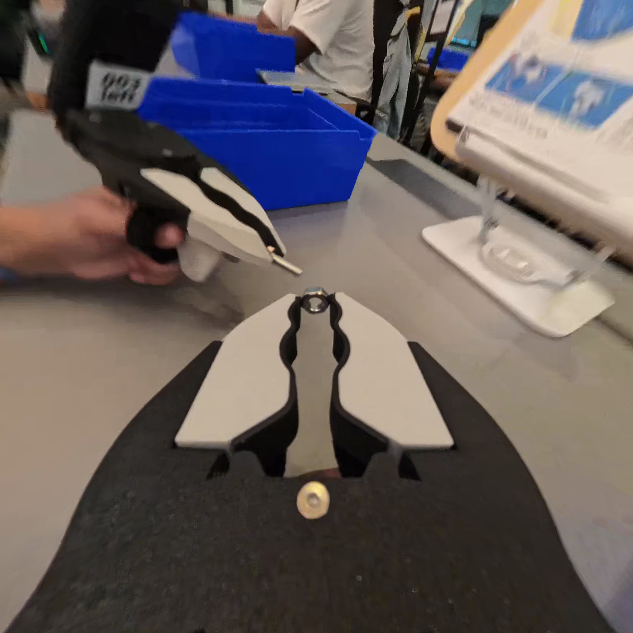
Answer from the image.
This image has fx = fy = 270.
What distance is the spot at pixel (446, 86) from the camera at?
approx. 2011 mm
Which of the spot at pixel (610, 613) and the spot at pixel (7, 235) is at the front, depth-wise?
the spot at pixel (610, 613)
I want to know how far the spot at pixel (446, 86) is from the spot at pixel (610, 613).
approx. 2789 mm
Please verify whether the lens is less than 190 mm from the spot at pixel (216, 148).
no
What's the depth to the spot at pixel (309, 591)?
approx. 39 mm
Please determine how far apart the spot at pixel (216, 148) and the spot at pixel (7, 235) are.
approx. 191 mm
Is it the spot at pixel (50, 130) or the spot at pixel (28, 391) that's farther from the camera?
the spot at pixel (50, 130)
